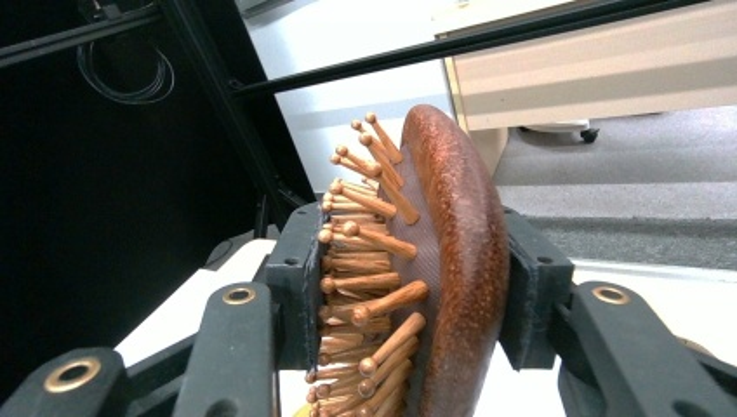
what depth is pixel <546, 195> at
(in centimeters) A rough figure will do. ~143 centimeters
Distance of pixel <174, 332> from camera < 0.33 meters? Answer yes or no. No
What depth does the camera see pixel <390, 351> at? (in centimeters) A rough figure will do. ~8 centimeters
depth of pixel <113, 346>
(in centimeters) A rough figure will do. ~124 centimeters
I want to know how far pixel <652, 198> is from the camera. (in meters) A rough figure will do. ~1.24 meters
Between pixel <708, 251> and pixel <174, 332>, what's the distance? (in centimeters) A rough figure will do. ~131 centimeters
